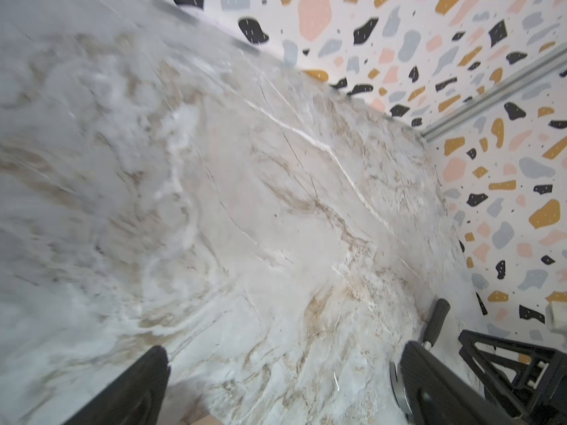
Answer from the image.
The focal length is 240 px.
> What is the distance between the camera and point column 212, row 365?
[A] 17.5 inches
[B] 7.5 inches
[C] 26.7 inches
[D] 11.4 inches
B
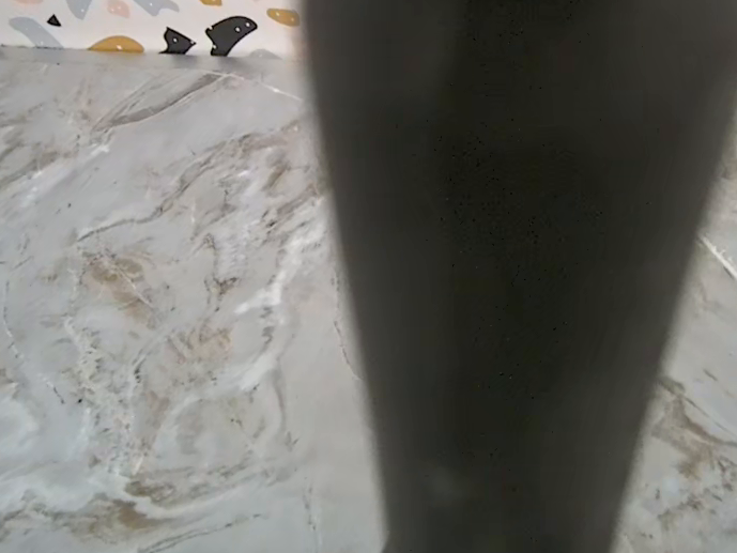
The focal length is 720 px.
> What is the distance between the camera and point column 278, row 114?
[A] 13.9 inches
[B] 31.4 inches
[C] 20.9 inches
C
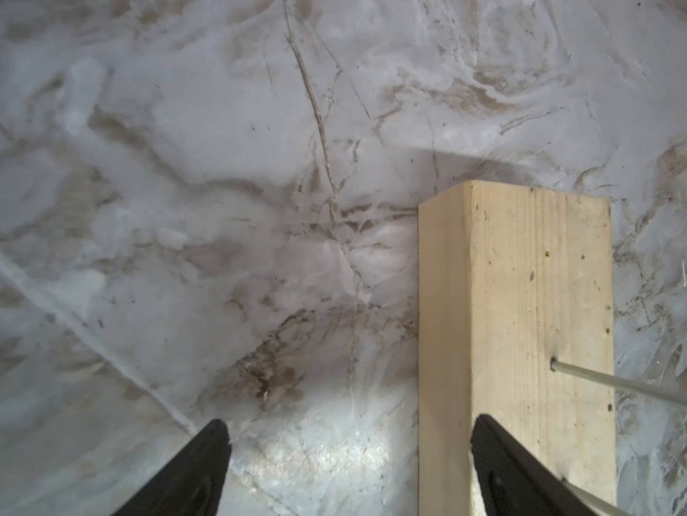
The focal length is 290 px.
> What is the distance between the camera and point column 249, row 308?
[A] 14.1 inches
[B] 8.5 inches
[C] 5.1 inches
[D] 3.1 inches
C
